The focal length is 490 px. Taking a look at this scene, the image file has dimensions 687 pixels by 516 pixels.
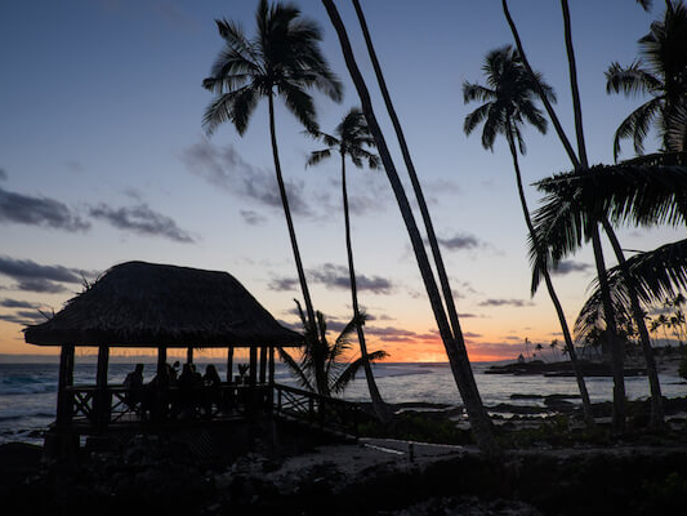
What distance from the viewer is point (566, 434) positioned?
1691 cm

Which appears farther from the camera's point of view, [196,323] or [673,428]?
[673,428]

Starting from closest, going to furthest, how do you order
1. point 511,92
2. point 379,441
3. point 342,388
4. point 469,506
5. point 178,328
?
point 469,506 → point 178,328 → point 379,441 → point 342,388 → point 511,92

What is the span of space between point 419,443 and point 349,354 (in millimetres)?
3942

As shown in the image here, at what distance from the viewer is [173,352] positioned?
19079 millimetres

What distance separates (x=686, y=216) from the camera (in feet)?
22.3

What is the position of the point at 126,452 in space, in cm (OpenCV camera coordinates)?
(-492, 440, 1097)

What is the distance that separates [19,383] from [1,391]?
1031 cm

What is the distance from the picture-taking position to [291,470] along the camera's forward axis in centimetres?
1099

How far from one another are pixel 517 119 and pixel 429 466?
1797cm

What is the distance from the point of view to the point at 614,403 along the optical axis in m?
16.0

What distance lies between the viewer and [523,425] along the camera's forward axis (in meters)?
25.7

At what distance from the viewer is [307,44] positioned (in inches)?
773

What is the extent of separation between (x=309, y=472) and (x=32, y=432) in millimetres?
20592

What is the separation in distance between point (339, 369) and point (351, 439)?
145 inches

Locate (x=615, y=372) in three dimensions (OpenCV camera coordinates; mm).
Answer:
(8410, 3529, 15075)

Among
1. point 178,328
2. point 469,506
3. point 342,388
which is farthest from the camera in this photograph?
point 342,388

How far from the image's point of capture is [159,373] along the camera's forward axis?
38.1 feet

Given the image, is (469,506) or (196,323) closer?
(469,506)

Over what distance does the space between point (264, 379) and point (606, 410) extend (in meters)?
25.5

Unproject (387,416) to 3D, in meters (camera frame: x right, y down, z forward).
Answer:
(1.81, 6.54, 20.11)

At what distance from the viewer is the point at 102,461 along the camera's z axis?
35.7ft

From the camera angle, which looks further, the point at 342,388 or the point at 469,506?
the point at 342,388
